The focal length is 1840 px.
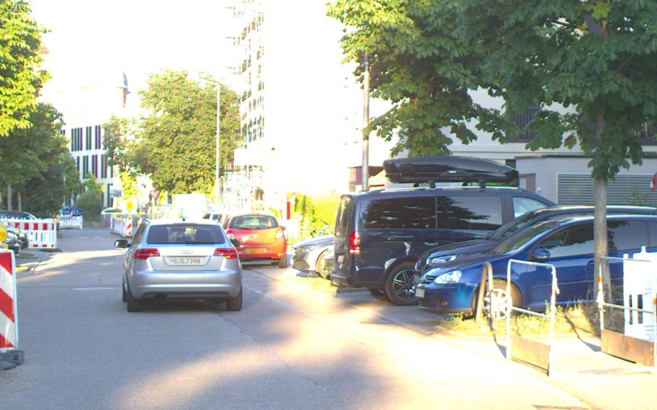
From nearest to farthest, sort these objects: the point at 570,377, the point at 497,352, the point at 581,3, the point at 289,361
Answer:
the point at 570,377 → the point at 289,361 → the point at 497,352 → the point at 581,3

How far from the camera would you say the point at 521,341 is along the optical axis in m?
22.0

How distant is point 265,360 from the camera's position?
19.0 meters

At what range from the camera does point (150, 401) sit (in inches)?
601

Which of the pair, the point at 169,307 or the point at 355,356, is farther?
the point at 169,307

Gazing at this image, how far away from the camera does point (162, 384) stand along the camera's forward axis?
55.1 ft

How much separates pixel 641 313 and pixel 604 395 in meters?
7.68

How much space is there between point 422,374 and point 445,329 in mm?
6311

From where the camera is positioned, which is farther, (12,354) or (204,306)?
(204,306)

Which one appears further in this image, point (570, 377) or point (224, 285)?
point (224, 285)

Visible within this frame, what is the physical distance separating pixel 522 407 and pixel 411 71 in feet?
69.0

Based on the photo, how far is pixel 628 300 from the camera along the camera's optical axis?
23.7 m

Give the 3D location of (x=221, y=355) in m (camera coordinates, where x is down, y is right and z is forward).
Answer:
(1.61, -1.15, 19.78)

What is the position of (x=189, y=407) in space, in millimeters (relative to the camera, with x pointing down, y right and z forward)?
(1627, -1128, 14826)

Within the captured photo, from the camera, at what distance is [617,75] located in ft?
75.1

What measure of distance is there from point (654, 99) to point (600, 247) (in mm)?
4023

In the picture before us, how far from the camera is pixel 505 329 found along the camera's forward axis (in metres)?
23.1

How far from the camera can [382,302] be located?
30.6 metres

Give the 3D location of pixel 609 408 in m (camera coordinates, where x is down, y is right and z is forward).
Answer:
(1.70, 2.37, 15.46)

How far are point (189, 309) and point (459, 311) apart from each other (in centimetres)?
473

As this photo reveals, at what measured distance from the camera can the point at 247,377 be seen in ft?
56.9

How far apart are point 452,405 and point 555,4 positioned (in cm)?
965

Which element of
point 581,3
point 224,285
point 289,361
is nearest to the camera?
point 289,361
